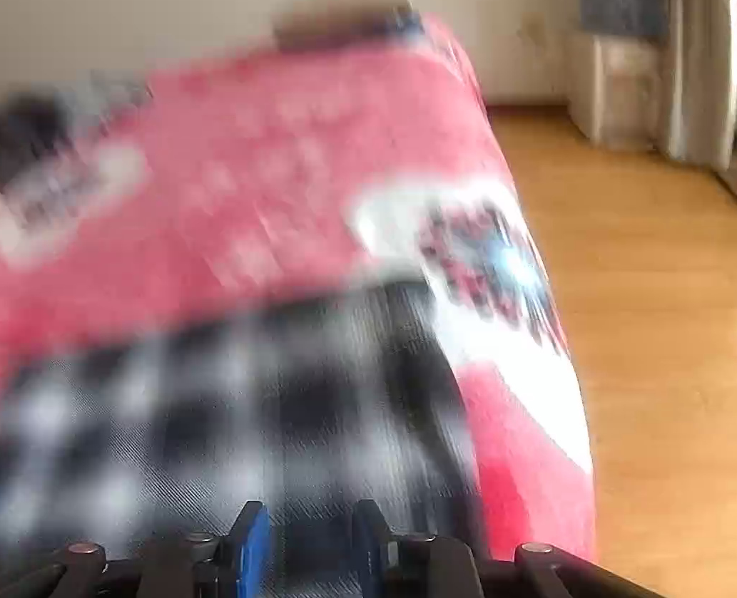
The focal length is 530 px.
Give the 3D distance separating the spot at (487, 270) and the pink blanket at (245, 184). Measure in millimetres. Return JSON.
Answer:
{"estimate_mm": 238}
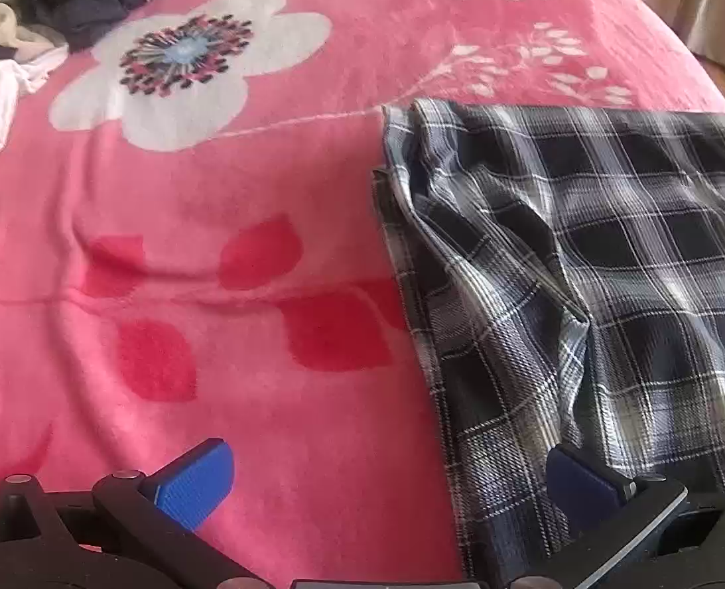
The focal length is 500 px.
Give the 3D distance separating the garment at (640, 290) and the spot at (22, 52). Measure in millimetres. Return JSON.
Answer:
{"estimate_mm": 511}
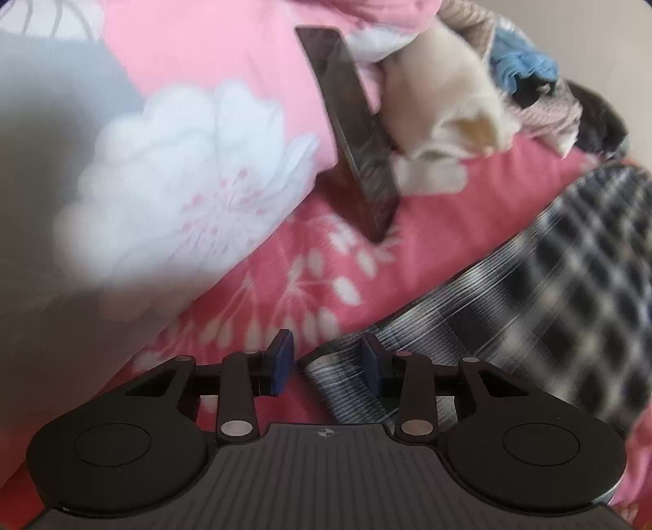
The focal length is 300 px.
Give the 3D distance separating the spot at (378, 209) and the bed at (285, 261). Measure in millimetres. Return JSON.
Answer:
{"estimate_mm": 75}
